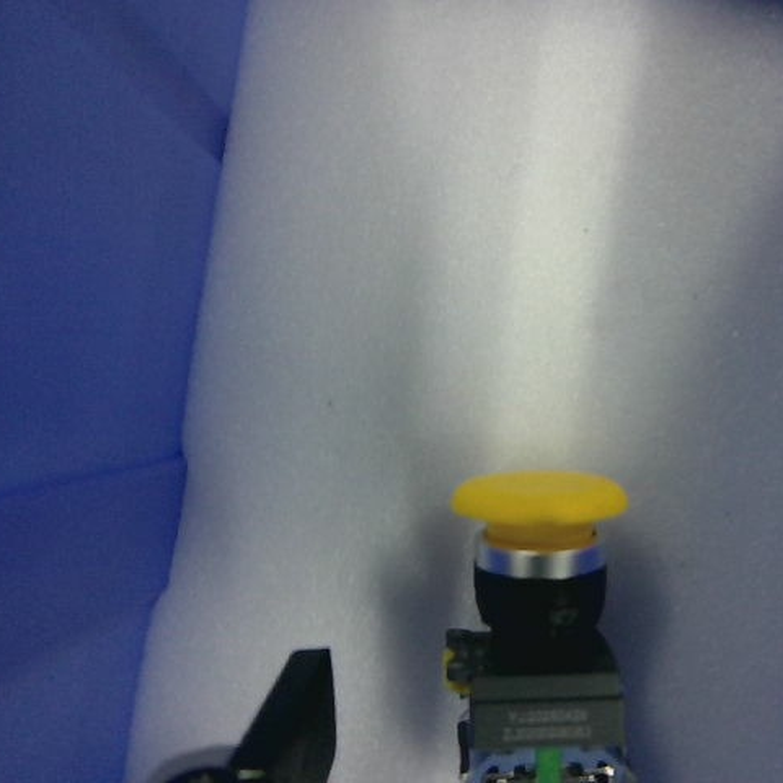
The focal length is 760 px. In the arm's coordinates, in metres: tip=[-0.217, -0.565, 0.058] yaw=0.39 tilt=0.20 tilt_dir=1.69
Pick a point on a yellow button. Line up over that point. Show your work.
Yellow button: at (545, 513)
Going straight down, the gripper lands at: (559, 664)
Error right in the image ≈ -0.002 m
Error up in the image ≈ 0.031 m
Image right, in the arm's axes = (cos(yaw), sin(yaw)) = (cos(0.39), sin(0.39)) = (0.925, 0.380)
Image up, in the arm's axes = (-sin(yaw), cos(yaw)) = (-0.380, 0.925)
Move = error right × image right + error up × image up = -0.002 × (0.925, 0.380) + 0.031 × (-0.380, 0.925) = (-0.014, 0.028) m
New position = tip + move = (-0.217, -0.565) + (-0.014, 0.028) = (-0.231, -0.537) m
Distance to move = √((-0.014)² + 0.028²) = 0.031 m
Lined up to begin with (within 0.02 m)? 0.031 ≥ 0.02, so no
